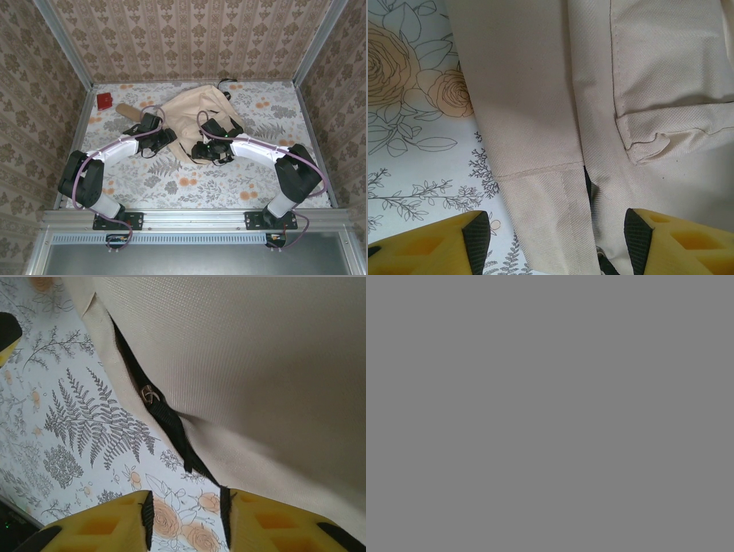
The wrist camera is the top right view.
- is it lined up with the student bag at (539, 85) within 1.9 cm or not
- nope
- Forward distance along the gripper's pointing direction, fingertips to the student bag at (539, 85)? Answer in a sentence.
- Along where the gripper points, the separation between its tips and the student bag at (539, 85) is 4.8 cm.
